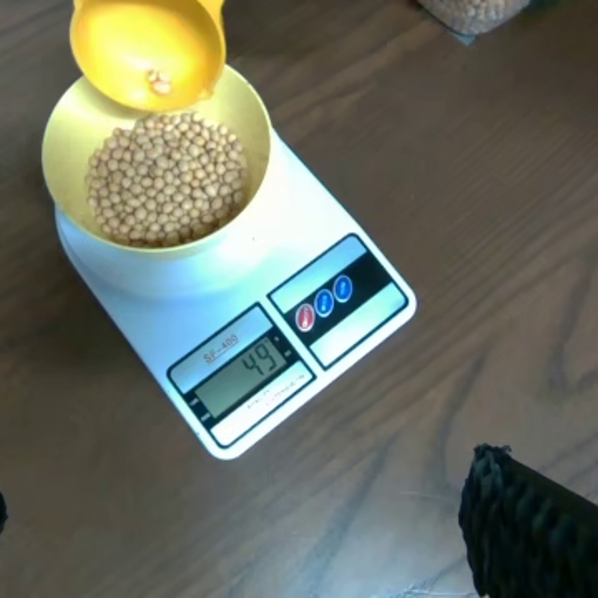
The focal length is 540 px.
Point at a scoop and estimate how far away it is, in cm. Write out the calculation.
Position in the image: (148, 52)
Edges: (73, 56), (225, 56)
Span in the image = 225 - 73 = 152 px
Actual span: about 6.8 cm
Distance from the camera = focal length * actual span / span in the image = 540 * 6.8 / 152 = 24.2 cm
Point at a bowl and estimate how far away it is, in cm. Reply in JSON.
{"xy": [57, 153], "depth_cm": 28.5}
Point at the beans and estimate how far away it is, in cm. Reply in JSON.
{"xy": [165, 173], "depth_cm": 30.7}
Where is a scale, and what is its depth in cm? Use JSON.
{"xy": [281, 254], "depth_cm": 32.3}
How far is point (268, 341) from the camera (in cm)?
31.2
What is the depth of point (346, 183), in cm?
36.2
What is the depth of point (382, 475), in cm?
30.7
